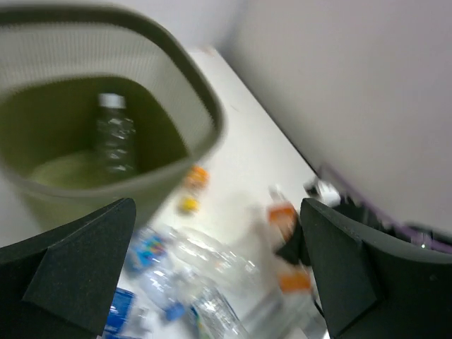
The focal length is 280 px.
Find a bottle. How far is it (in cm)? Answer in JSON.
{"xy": [115, 128], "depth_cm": 46.3}
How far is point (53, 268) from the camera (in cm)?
8.1
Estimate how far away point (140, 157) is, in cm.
52.3
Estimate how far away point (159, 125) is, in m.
0.47
